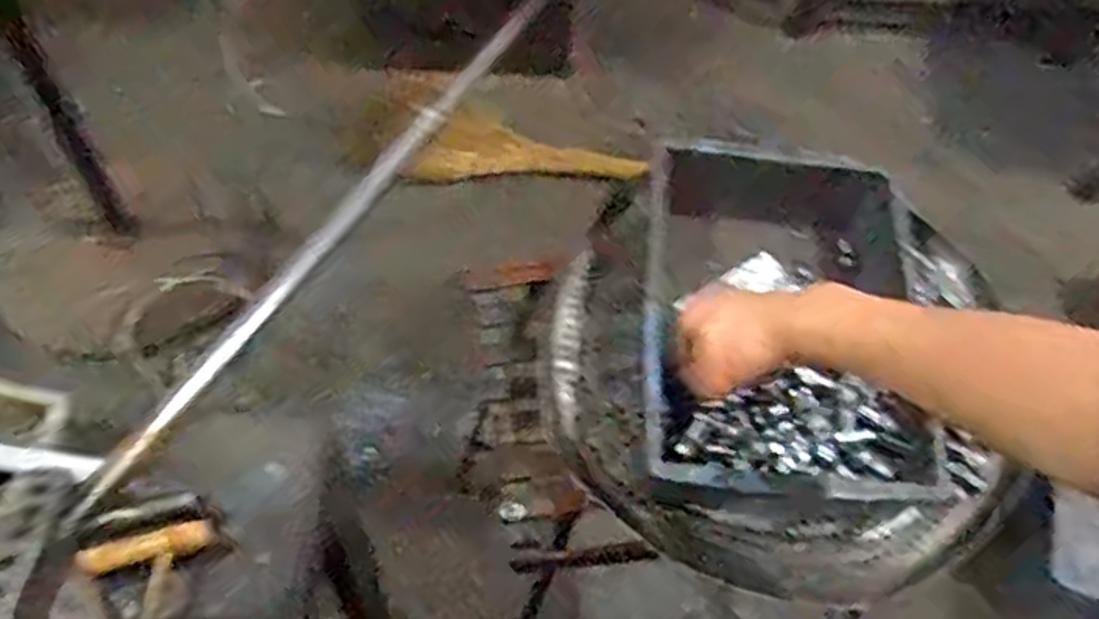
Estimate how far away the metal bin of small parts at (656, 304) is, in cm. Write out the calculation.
Endpoints: (648, 183), (951, 495)
Actual span ≈ 34.1 cm
Apparent span = √((951 - 648)² + (495 - 183)²) = 435 px
Focal length ≈ 880 px
Distance = focal length × actual span / apparent span = 880 × 34.1 / 435 = 69.0 cm
